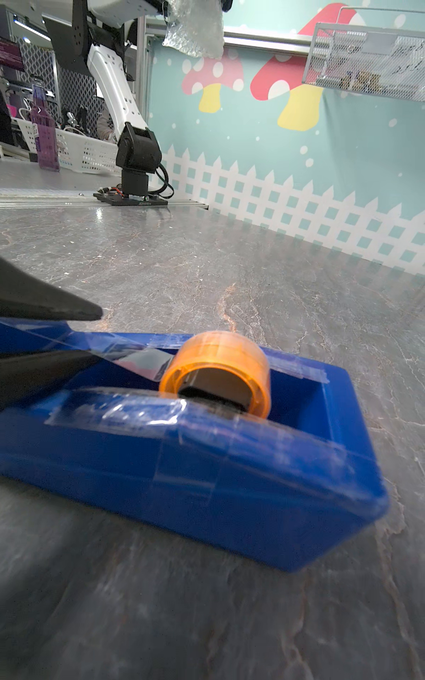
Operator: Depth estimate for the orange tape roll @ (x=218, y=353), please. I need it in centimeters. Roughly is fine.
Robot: Roughly 8 cm.
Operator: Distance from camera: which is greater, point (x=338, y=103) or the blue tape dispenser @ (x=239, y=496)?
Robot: Point (x=338, y=103).
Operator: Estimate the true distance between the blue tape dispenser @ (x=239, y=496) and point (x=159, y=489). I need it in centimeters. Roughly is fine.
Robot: Roughly 3 cm.
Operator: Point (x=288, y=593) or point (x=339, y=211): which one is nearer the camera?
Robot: Point (x=288, y=593).
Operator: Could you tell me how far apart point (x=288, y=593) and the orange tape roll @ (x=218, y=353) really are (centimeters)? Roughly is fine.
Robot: Roughly 10 cm.
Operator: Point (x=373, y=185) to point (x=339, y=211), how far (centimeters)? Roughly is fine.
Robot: Roughly 10 cm.
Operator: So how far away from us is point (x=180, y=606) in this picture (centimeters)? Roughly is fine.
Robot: Roughly 8 cm.
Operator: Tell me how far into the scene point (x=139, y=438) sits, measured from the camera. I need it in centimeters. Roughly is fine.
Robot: Roughly 7 cm.
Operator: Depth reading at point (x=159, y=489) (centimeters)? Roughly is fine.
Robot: Roughly 8 cm.
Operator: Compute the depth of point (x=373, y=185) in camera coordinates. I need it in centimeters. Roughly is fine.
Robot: Roughly 67 cm.
